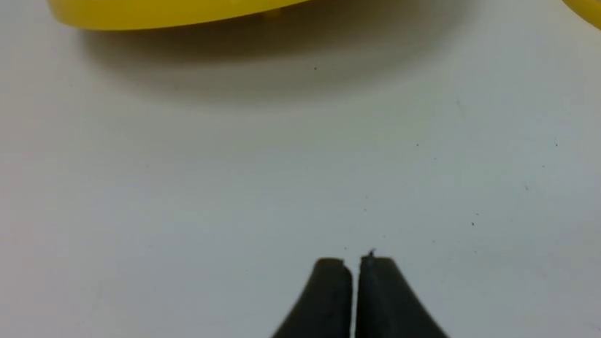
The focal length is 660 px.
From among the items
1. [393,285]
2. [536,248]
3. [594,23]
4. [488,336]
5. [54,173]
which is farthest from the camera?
[594,23]

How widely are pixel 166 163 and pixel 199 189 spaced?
3.1cm

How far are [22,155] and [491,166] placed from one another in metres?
0.26

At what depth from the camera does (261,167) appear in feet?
1.15

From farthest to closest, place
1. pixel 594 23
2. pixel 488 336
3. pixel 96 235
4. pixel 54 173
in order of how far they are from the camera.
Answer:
pixel 594 23 → pixel 54 173 → pixel 96 235 → pixel 488 336

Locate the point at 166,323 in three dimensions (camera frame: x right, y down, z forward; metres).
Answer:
(-0.055, 0.063, 0.279)

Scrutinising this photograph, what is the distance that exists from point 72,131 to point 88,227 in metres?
0.08

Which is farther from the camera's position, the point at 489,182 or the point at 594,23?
the point at 594,23

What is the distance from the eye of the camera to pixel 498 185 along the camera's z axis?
0.32 metres

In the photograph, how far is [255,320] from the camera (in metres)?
0.28

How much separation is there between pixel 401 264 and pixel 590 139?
0.13 meters

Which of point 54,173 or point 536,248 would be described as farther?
point 54,173

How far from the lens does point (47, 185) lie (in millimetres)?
354

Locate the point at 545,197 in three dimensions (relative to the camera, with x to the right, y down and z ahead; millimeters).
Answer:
(118, 14, 311)

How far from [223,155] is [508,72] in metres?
0.18

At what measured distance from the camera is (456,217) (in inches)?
12.08

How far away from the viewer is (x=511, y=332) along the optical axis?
25.7cm

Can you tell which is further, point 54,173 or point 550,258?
point 54,173

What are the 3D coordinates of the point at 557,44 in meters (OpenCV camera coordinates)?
(0.166, -0.081, 0.414)

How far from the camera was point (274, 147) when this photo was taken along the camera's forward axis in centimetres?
36.0

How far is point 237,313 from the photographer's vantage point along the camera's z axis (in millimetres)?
279

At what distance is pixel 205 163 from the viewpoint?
1.168 ft
